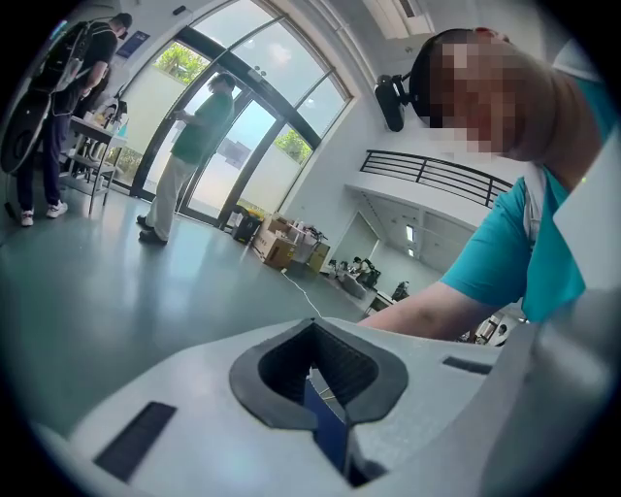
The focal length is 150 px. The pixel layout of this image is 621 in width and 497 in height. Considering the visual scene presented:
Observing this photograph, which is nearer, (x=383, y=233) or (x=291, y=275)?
(x=291, y=275)

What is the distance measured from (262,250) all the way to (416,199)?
3140mm

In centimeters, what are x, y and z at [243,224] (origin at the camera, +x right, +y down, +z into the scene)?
(-126.6, -37.6, 248.1)

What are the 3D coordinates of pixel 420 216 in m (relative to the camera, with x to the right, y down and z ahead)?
(2.565, -0.684, 3.014)

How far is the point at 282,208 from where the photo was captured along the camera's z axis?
123.53 inches

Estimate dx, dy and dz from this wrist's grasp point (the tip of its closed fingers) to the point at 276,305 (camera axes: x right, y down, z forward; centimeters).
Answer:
(-39.5, 57.0, 132.7)

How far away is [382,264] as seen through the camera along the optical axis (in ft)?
24.057

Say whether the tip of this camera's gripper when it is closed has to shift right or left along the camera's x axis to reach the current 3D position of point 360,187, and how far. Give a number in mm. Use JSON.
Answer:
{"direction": "right", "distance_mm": 1177}

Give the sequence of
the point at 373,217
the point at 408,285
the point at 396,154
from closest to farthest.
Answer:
the point at 396,154 → the point at 373,217 → the point at 408,285

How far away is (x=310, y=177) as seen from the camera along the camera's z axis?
9.960ft

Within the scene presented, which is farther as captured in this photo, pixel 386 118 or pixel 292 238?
pixel 386 118

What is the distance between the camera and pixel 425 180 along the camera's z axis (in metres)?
2.660

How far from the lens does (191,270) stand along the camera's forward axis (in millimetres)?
1097

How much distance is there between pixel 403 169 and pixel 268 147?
3.106 m

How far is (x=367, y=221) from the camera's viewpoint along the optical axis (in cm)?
562.5

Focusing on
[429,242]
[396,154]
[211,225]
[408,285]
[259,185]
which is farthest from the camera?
[408,285]

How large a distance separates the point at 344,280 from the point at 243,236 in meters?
3.662

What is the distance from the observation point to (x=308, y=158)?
3.061m

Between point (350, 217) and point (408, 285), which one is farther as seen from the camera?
point (408, 285)

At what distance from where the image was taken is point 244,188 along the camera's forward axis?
8.205ft

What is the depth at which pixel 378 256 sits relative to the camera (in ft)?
24.746

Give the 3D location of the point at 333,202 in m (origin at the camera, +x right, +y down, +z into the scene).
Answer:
(0.538, -1.160, 3.820)

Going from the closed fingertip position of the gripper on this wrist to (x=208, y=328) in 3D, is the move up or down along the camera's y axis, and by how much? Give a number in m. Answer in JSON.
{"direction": "down", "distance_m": 0.470}

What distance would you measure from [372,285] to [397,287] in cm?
129.0

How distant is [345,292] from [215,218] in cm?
410.0

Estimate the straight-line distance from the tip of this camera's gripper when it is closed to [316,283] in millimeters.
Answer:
2816

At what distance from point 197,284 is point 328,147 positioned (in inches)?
136.48
